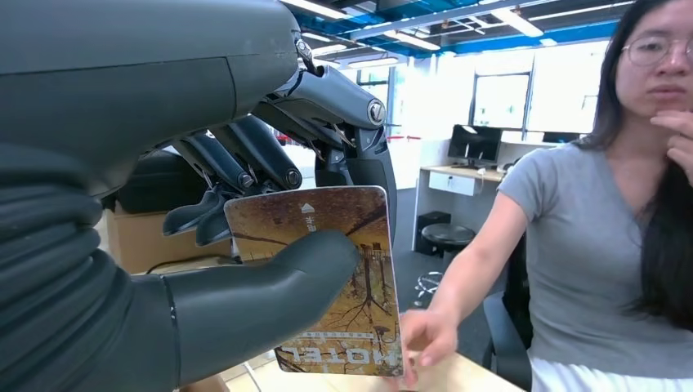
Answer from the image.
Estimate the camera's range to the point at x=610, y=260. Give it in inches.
Looks like 22.9 inches.
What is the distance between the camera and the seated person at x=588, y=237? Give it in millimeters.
Estimated at 596 millimeters.
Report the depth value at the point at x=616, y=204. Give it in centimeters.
58.7 centimeters from the camera.
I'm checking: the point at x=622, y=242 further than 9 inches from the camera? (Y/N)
Y.
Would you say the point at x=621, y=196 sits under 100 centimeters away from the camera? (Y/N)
Y.
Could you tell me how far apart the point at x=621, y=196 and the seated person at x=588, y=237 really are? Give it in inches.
3.4 inches
